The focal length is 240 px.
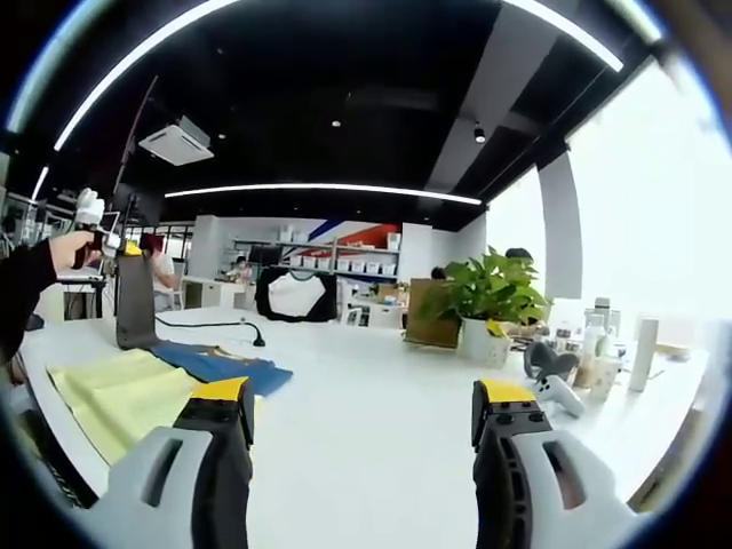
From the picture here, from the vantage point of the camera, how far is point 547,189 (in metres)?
2.121

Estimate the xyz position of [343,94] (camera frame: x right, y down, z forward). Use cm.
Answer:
(-22.0, -200.5, 214.8)

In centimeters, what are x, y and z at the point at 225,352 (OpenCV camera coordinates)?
(-32.9, 18.9, 48.8)

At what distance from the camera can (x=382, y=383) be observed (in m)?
0.465

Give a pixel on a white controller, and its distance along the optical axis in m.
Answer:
(555, 387), 0.300 m

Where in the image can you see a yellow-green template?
(109,400)

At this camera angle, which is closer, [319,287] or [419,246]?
[319,287]

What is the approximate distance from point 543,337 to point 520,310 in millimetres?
115

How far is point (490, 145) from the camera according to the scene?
2.498 metres

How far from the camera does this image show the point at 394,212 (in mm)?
5605

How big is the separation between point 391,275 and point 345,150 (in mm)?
2841

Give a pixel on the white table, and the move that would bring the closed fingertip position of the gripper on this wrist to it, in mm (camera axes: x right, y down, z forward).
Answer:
[378, 446], offset (7, 159, 115)

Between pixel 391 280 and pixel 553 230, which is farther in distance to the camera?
pixel 391 280

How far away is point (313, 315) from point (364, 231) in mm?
4554

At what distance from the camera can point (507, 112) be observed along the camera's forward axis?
5.609ft

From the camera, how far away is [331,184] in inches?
153.78

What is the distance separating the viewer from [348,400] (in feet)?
1.216

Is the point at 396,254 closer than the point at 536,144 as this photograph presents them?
No

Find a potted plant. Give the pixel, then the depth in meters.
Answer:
(486, 300), 0.616 meters

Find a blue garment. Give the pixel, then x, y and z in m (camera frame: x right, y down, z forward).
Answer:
[229, 368], at (-0.263, 0.187, 0.395)

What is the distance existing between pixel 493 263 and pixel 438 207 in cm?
467.0

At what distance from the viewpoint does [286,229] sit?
219.13 inches
